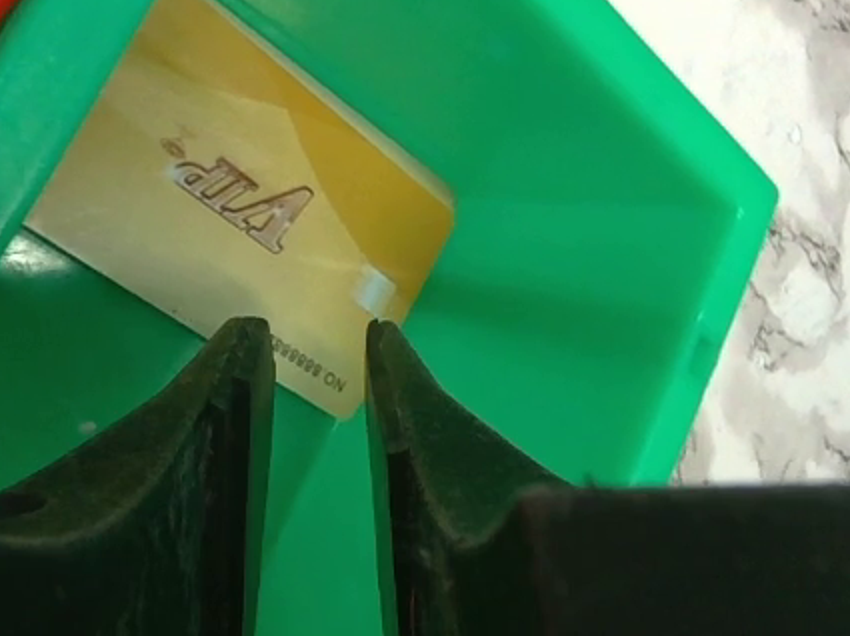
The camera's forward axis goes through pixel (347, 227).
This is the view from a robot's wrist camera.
Operator: What are the camera-frame x, y, z coordinates of the gold credit card, in inches? The axes are x right, y down, z forward.
Robot: (-0.9, -0.2, 6.8)
